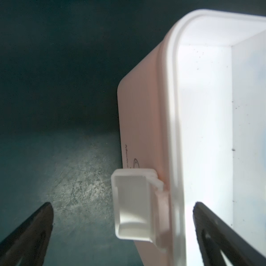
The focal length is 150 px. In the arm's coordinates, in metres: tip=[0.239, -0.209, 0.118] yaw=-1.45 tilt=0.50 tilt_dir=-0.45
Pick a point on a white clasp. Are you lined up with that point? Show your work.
White clasp: pixel (133, 207)
Spot straight below the gripper: (119, 206)
Gap right in the image ≈ 0.010 m
Gap up in the image ≈ -0.001 m
Image right, in the arm's axes = (cos(yaw), sin(yaw)) = (cos(-1.45), sin(-1.45)) = (0.121, -0.993)
Image up, in the arm's axes = (-sin(yaw), cos(yaw)) = (0.993, 0.121)
Move = gap right × image right + gap up × image up = 0.010 × (0.121, -0.993) + (-0.001) × (0.993, 0.121) = (0.000, -0.010) m
New position = tip + move = (0.239, -0.209) + (0.000, -0.010) = (0.239, -0.219) m
Distance to move = √(0.000² + (-0.010)²) = 0.010 m
Lined up (within 0.02 m)? 0.010 < 0.02, so yes
